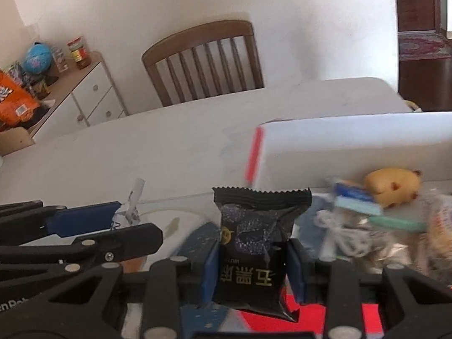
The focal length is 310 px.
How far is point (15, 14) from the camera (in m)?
1.021
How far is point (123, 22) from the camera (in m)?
1.156
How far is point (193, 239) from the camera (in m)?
0.408
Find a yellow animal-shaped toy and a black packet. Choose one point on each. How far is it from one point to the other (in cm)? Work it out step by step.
Yellow animal-shaped toy: pixel (390, 185), depth ≈ 33.8 cm
Black packet: pixel (257, 222), depth ≈ 13.7 cm
Gap across the image ≈ 15.6 cm
Depth gap = 33.8 - 13.7 = 20.1 cm
Straight-line distance = sqrt(gap across the image^2 + depth gap^2) = sqrt(15.6^2 + 20.1^2) = 25.4 cm
